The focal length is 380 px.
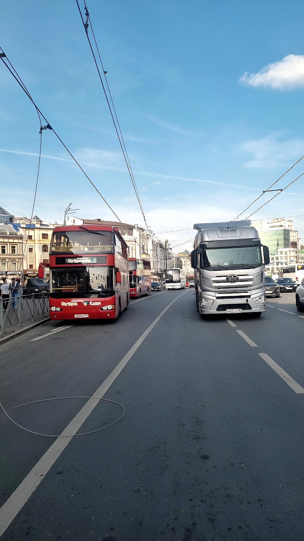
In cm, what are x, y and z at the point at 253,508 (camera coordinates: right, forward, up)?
(70, 265, -165)

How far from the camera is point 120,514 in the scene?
261cm

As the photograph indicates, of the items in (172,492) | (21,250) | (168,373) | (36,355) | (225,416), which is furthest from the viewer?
(21,250)

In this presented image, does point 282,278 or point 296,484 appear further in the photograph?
point 282,278

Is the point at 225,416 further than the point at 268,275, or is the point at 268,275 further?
the point at 268,275

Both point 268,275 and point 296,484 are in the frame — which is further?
point 268,275

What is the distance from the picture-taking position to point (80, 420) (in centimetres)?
438

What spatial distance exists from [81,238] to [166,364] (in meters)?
8.30

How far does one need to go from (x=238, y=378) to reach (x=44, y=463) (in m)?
3.44

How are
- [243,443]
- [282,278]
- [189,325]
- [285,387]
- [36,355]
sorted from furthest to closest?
[282,278]
[189,325]
[36,355]
[285,387]
[243,443]

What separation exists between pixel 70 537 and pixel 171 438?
1.57 metres

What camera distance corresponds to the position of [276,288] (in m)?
28.0

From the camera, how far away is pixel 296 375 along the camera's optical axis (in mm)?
6039

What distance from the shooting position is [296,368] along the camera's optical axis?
6461 mm

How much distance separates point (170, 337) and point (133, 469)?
23.6 feet

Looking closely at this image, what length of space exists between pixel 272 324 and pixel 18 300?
9.07 m

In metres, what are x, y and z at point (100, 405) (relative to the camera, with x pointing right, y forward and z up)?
(-0.65, 4.86, -1.72)

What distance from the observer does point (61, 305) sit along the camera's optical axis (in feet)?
45.5

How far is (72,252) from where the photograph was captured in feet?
46.1

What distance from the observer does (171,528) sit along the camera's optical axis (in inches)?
97.5

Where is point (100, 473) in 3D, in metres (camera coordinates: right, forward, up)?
(-0.42, 3.14, -1.67)

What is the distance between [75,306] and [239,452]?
10920mm

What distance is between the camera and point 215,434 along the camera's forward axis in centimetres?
388
